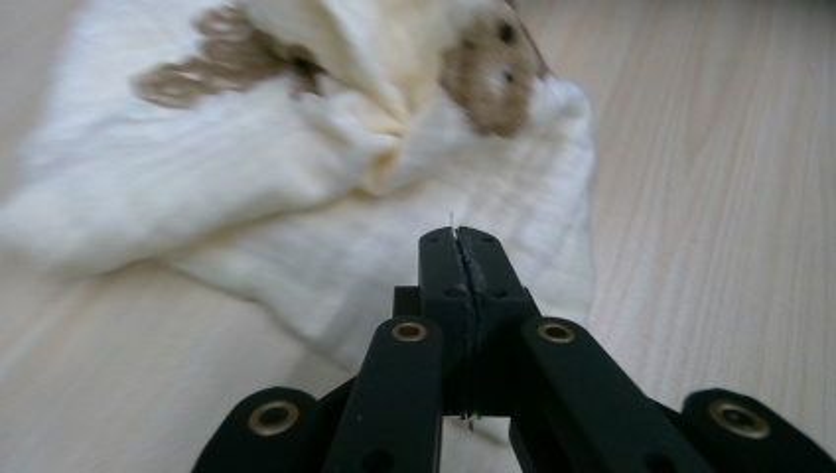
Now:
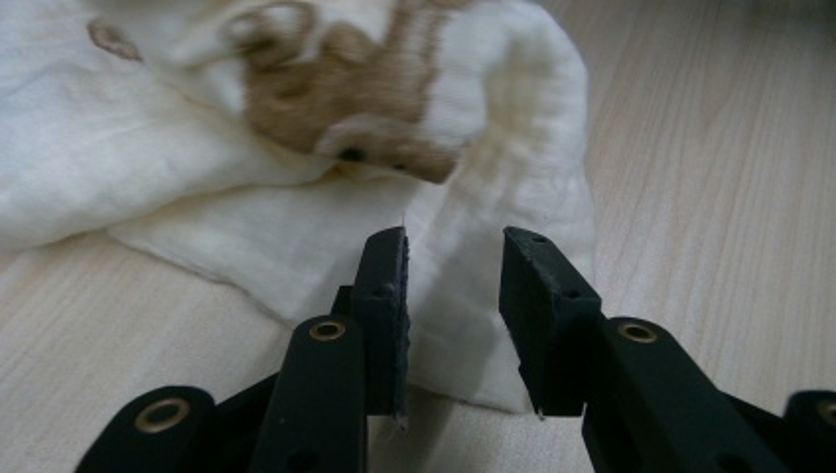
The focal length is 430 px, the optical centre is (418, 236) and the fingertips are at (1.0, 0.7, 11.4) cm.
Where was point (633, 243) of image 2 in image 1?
[623, 269]
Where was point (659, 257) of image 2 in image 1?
[647, 281]
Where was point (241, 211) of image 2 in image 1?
[269, 238]
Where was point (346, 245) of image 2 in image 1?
[361, 271]
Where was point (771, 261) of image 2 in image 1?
[754, 284]
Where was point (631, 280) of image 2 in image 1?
[621, 304]
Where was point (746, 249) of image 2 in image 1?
[730, 273]
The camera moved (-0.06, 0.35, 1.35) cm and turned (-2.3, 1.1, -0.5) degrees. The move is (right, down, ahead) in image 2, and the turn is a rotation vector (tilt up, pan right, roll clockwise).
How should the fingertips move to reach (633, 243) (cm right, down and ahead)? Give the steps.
In image 1: (623, 269)
Lens distortion: small
With the camera's turn undone = (623, 269) rotated by (2.3, -1.1, 0.5) degrees = (612, 253)
Shift in x = 612 - 633 = -21 px
Pixels from centre = 612 - 418 = 194 px
Depth = (focal length * move right - pixels from centre * move ahead) / shift = (430 * (-0.06) - 194 * 1.35) / (-21) = (-25.8 - 261.9) / (-21) = -287.7 / (-21) = 13.7 cm
Right of the camera = (x - centre x) * depth / focal length = (633 - 418) * 13.7 / 430 = 6.8 cm
Down from the camera = (y - centre y) * depth / focal length = (243 - 236) * 13.7 / 430 = 0.2 cm
From the fingertips = (right, down, depth) - fingertips = (6.8, 0.2, 13.7) - (1.0, 0.7, 11.4) = (5.8, -0.5, 2.3) cm
Between the fingers? no
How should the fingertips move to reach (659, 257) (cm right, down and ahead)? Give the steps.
In image 1: (647, 281)
Lens distortion: small
With the camera's turn undone = (647, 281) rotated by (2.3, -1.1, 0.5) degrees = (635, 265)
Shift in x = 635 - 659 = -24 px
Pixels from centre = 635 - 418 = 217 px
Depth = (focal length * move right - pixels from centre * move ahead) / shift = (430 * (-0.06) - 217 * 1.35) / (-24) = (-25.8 - 292.95) / (-24) = -318.75 / (-24) = 13.3 cm
Right of the camera = (x - centre x) * depth / focal length = (659 - 418) * 13.3 / 430 = 7.5 cm
Down from the camera = (y - centre y) * depth / focal length = (257 - 236) * 13.3 / 430 = 0.6 cm
From the fingertips = (right, down, depth) - fingertips = (7.5, 0.6, 13.3) - (1.0, 0.7, 11.4) = (6.5, -0.1, 1.9) cm
Between the fingers? no
